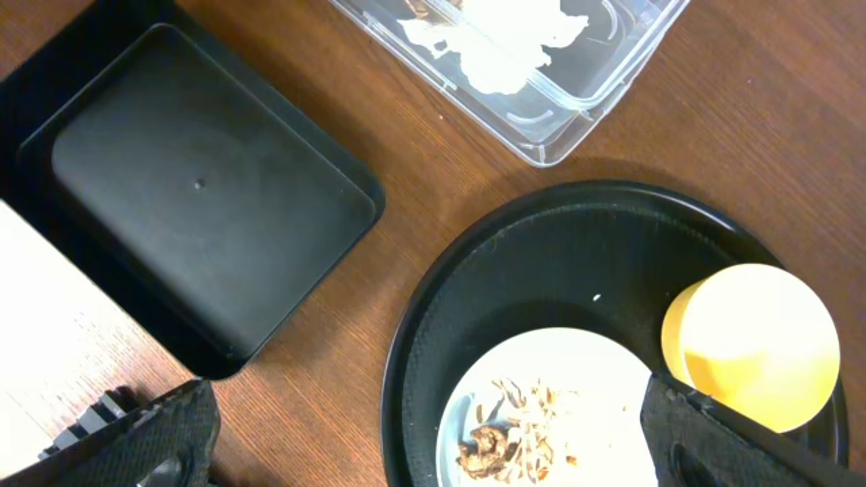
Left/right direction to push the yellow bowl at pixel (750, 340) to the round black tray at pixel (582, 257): left.
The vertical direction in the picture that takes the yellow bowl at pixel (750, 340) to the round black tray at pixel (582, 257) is up.
